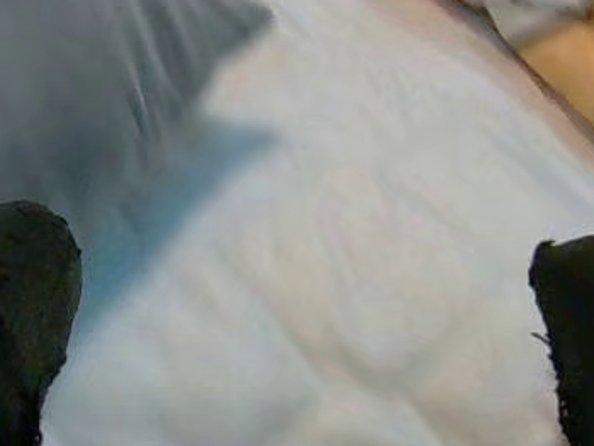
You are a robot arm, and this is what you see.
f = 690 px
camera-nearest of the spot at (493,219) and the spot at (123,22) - The spot at (123,22).
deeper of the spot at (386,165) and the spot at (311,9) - The spot at (311,9).
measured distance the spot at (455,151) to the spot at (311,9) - 17.1 centimeters.
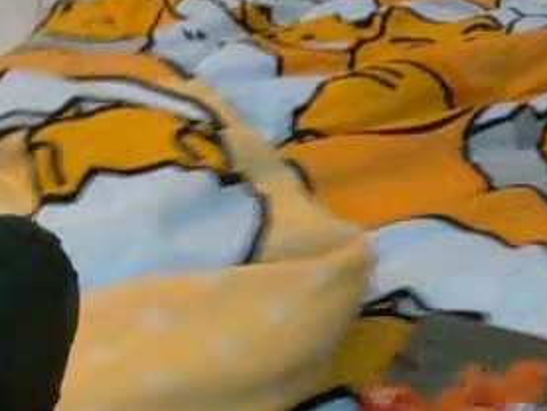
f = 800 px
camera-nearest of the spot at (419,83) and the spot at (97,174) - The spot at (97,174).
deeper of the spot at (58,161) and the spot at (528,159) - The spot at (528,159).
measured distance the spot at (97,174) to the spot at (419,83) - 25.6 centimeters.
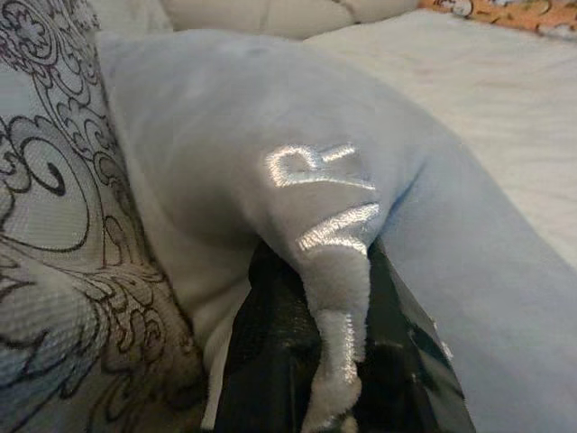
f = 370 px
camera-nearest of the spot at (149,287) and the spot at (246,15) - The spot at (149,287).
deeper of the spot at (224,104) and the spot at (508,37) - The spot at (508,37).
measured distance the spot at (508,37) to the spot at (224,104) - 90.1 centimeters.
